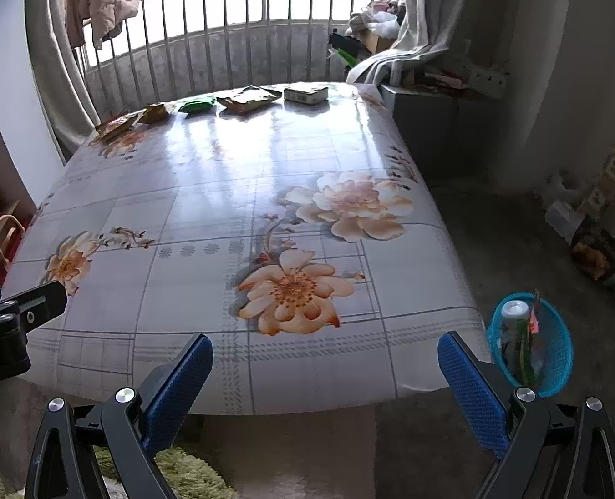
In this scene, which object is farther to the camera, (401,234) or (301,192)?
(301,192)

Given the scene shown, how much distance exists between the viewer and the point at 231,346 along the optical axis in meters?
0.187

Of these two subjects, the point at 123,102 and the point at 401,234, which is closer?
the point at 401,234

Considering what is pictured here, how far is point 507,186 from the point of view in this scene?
3.475ft

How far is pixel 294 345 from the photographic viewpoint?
0.614 feet

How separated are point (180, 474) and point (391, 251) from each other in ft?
0.818

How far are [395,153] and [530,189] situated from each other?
1277 mm

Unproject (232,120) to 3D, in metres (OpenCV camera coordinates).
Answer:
(-0.133, -0.223, 0.439)

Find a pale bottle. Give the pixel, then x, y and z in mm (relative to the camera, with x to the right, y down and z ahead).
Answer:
(514,313), at (418, 128, 444)

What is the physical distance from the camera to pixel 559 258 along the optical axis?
0.818 metres

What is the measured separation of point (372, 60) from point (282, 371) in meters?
1.105

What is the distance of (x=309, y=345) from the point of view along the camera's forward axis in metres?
0.187

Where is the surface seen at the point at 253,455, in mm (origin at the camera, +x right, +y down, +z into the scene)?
(-41, 146, 158)

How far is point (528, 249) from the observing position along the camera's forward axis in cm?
85.3

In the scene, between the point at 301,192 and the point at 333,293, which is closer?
the point at 333,293

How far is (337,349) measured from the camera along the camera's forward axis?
18.5 cm

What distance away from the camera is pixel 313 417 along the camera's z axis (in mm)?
175

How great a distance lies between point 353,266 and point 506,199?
1.236 metres
